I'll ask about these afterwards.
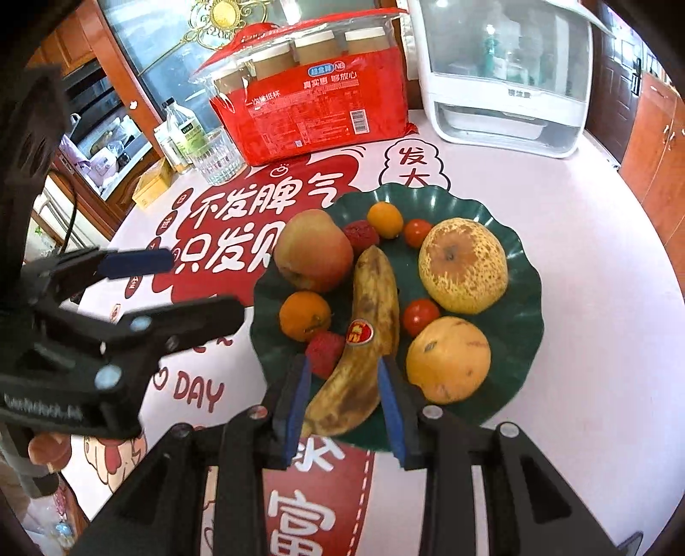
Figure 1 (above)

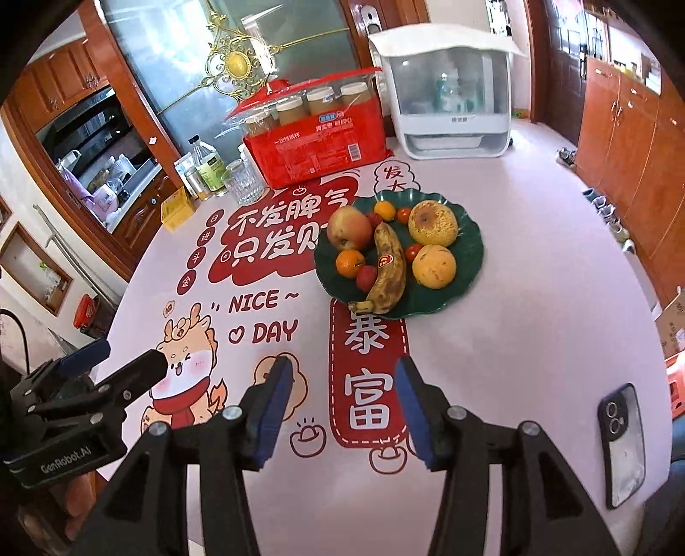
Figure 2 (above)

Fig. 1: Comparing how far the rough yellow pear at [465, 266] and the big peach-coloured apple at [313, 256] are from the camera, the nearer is the rough yellow pear.
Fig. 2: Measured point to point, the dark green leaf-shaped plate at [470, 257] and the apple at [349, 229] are 16.5 centimetres apart.
